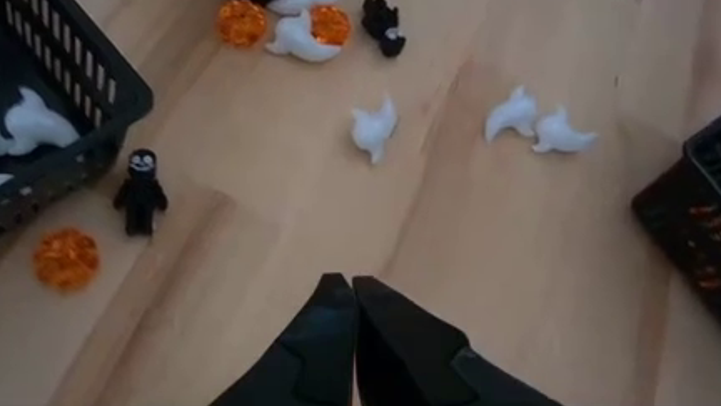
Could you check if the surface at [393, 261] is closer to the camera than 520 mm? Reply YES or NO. YES
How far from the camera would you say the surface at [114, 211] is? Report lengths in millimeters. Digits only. 211
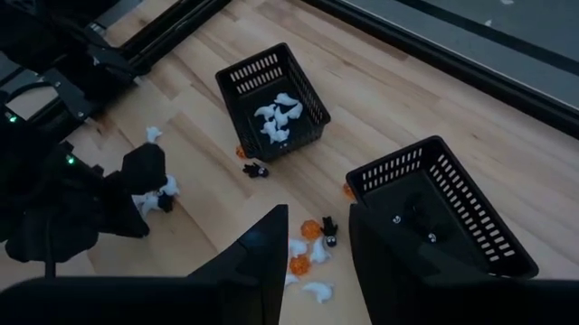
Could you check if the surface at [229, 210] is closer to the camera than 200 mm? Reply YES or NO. NO
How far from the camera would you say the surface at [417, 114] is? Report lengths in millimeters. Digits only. 397
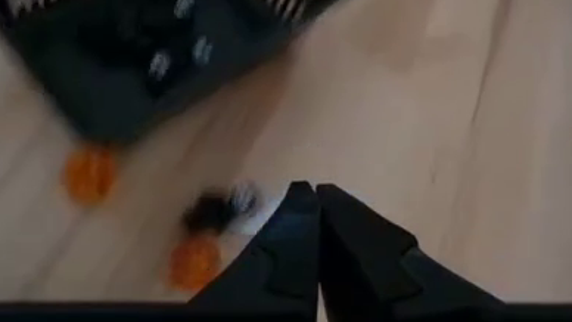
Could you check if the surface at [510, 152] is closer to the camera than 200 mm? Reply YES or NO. NO
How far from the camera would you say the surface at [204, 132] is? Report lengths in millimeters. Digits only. 246
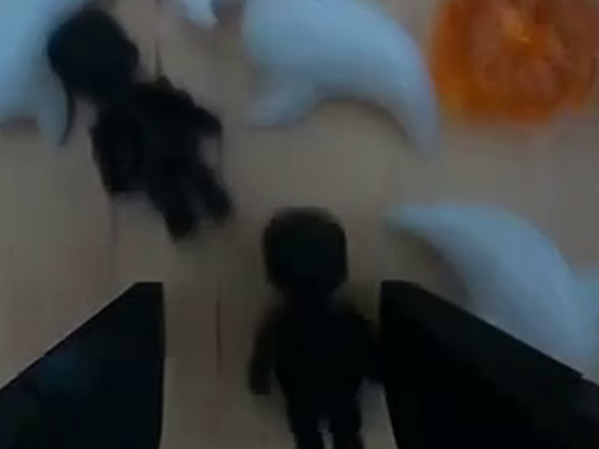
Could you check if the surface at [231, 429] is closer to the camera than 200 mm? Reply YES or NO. YES
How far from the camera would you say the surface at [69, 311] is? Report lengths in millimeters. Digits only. 109
